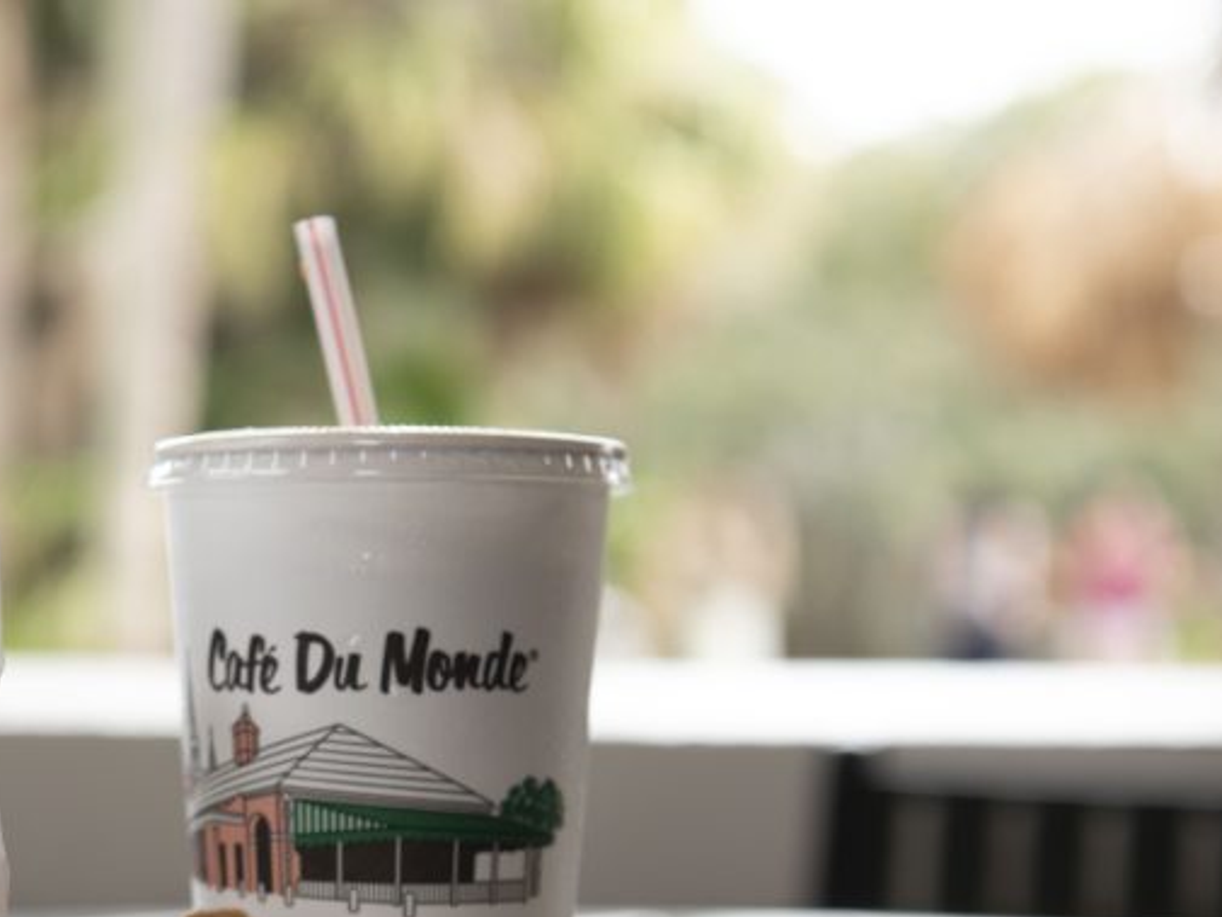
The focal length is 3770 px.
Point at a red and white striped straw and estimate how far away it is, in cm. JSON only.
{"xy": [337, 320], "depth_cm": 81.4}
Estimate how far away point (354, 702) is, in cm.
75.0
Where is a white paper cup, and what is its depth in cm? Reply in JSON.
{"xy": [393, 705], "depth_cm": 75.1}
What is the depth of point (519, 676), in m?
0.76
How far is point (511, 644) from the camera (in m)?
0.77
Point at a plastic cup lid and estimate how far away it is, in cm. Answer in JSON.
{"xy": [388, 456], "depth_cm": 76.3}
